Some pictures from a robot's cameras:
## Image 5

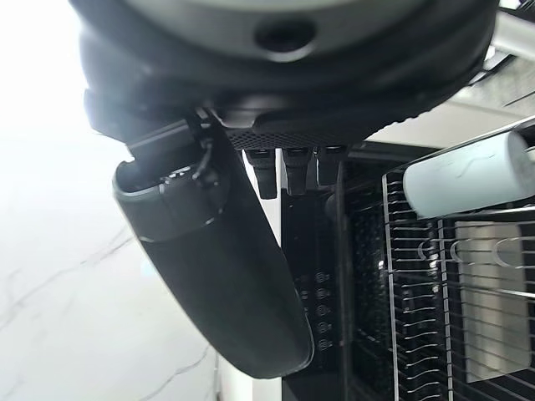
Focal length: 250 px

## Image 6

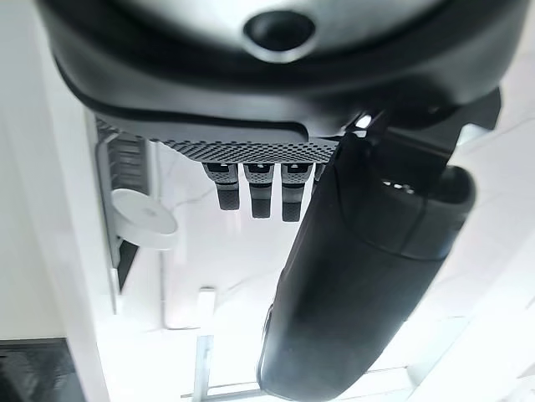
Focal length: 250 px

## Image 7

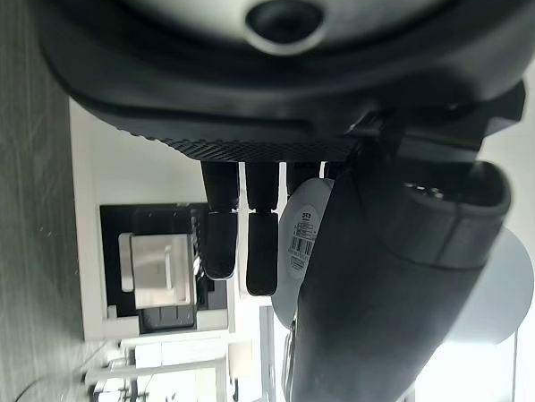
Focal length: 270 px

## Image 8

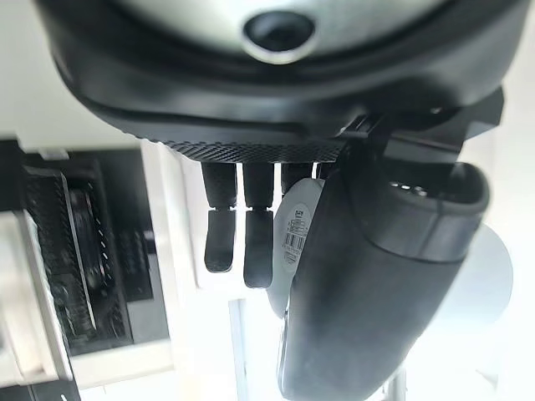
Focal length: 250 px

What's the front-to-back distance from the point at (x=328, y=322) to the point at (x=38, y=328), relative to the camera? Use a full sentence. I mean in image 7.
Relative to the camera, the point at (x=38, y=328) is deeper than the point at (x=328, y=322) by 98.8 cm.
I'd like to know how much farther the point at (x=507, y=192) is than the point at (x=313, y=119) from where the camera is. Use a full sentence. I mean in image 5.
The additional distance from the camera to the point at (x=507, y=192), beyond the point at (x=313, y=119), is 18.0 cm.
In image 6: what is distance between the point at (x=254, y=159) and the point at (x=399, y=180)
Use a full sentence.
Going straight from the point at (x=254, y=159) to the point at (x=399, y=180) covers 7.1 cm.
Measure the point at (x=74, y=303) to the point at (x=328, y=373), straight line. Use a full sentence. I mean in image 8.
The distance from the point at (x=74, y=303) to the point at (x=328, y=373) is 83.1 cm.
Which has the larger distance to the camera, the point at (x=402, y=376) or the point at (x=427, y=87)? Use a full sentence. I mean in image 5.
Of the point at (x=402, y=376) and the point at (x=427, y=87), the camera is farther from the point at (x=402, y=376).
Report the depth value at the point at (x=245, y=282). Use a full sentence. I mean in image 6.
The estimated depth of the point at (x=245, y=282) from the camera is 109.6 cm.
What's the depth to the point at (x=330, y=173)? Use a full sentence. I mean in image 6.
Judging by eye, the point at (x=330, y=173) is 6.2 cm from the camera.
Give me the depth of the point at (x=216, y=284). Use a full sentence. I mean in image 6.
The picture puts the point at (x=216, y=284) at a depth of 107.0 cm.
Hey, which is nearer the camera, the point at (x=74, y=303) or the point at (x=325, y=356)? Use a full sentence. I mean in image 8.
Comparing how far the point at (x=74, y=303) and the point at (x=325, y=356) are from the camera, the nearer is the point at (x=325, y=356).
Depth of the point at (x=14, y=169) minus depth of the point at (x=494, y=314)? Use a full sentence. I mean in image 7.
Measured from the camera, the point at (x=14, y=169) sits behind the point at (x=494, y=314) by 92.2 cm.
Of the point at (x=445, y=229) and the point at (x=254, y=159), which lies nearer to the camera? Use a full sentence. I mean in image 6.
Looking at the point at (x=445, y=229) and the point at (x=254, y=159), what sits nearer the lens is the point at (x=445, y=229).
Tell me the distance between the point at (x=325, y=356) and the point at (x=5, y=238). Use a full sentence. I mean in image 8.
Measured point to point, the point at (x=325, y=356) and the point at (x=5, y=238) are 50.3 cm apart.
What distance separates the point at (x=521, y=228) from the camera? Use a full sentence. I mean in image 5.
The point at (x=521, y=228) has a depth from the camera of 44.2 cm.
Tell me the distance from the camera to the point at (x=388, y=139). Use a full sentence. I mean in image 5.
Judging by eye, the point at (x=388, y=139) is 41.6 cm from the camera.
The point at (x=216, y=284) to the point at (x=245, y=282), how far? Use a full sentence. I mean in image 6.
A straight line from the point at (x=216, y=284) to the point at (x=245, y=282) would be 12.7 cm long.
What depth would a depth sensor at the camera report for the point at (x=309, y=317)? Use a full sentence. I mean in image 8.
The estimated depth of the point at (x=309, y=317) from the camera is 7.7 cm.
